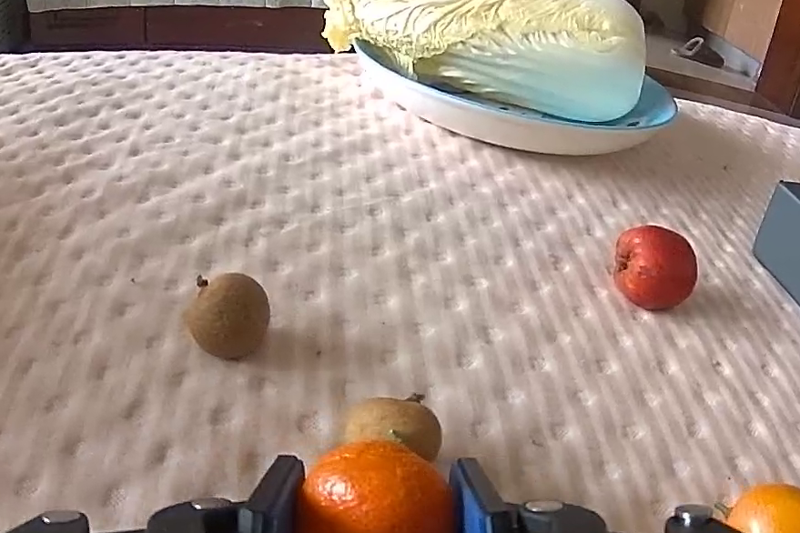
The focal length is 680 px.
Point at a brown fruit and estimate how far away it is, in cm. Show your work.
Pixel: (225, 317)
Opposite edges: (212, 355), (244, 275)
Apparent span = √((244 − 212)² + (355 − 275)²) = 86 px
True span ≈ 2.6 cm
Depth = focal length × true span ÷ apparent span = 680 × 2.6 ÷ 86 = 20.6 cm
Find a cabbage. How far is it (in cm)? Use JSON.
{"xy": [563, 51], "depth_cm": 35.4}
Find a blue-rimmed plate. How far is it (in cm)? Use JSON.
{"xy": [503, 125], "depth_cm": 33.2}
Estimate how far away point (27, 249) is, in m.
0.240
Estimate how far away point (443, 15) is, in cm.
35.9
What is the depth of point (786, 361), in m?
0.242
